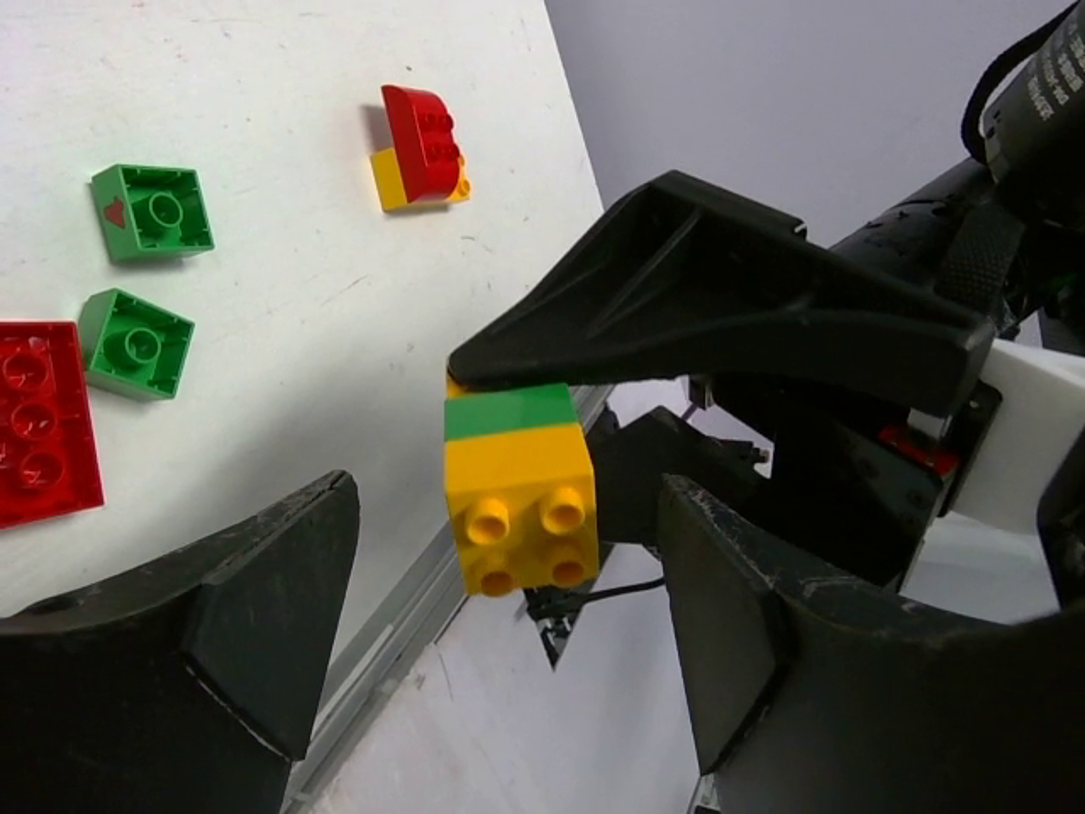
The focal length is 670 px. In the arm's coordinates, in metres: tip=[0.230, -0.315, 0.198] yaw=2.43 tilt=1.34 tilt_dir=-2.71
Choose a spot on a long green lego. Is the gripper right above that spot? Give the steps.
Long green lego: pixel (477, 414)
Spot straight below the gripper: (505, 488)
Offset right in the image ≈ 0.004 m
Offset up in the image ≈ 0.019 m
Image right, in the arm's axes = (cos(yaw), sin(yaw)) = (cos(2.43), sin(2.43)) = (-0.757, 0.653)
Image up, in the arm's axes = (-sin(yaw), cos(yaw)) = (-0.653, -0.757)
Move = offset right × image right + offset up × image up = 0.004 × (-0.757, 0.653) + 0.019 × (-0.653, -0.757) = (-0.015, -0.012) m
Target = tip + move = (0.230, -0.315) + (-0.015, -0.012) = (0.215, -0.327) m
Distance to move = √((-0.015)² + (-0.012)²) = 0.019 m
Lined up (within 0.02 m)? 0.019 < 0.02, so yes
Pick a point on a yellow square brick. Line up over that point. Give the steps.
Yellow square brick: pixel (517, 487)
Spot straight below the gripper: (505, 488)
Offset right in the image ≈ -0.006 m
Offset up in the image ≈ -0.001 m
Image right, in the arm's axes = (cos(yaw), sin(yaw)) = (cos(2.43), sin(2.43)) = (-0.757, 0.653)
Image up, in the arm's axes = (-sin(yaw), cos(yaw)) = (-0.653, -0.757)
Move = offset right × image right + offset up × image up = -0.006 × (-0.757, 0.653) + (-0.001) × (-0.653, -0.757) = (0.005, -0.003) m
Target = tip + move = (0.230, -0.315) + (0.005, -0.003) = (0.235, -0.318) m
Distance to move = √(0.005² + (-0.003)²) = 0.006 m
Lined up to begin with (within 0.02 m)? 0.006 < 0.02, so yes
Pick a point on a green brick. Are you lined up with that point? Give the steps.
Green brick: pixel (133, 343)
Spot straight below the gripper: (505, 488)
Offset right in the image ≈ 0.004 m
Offset up in the image ≈ 0.063 m
Image right, in the arm's axes = (cos(yaw), sin(yaw)) = (cos(2.43), sin(2.43)) = (-0.757, 0.653)
Image up, in the arm's axes = (-sin(yaw), cos(yaw)) = (-0.653, -0.757)
Move = offset right × image right + offset up × image up = 0.004 × (-0.757, 0.653) + 0.063 × (-0.653, -0.757) = (-0.044, -0.045) m
Target = tip + move = (0.230, -0.315) + (-0.044, -0.045) = (0.186, -0.360) m
Distance to move = √((-0.044)² + (-0.045)²) = 0.063 m
Lined up (within 0.02 m)? 0.063 ≥ 0.02, so no
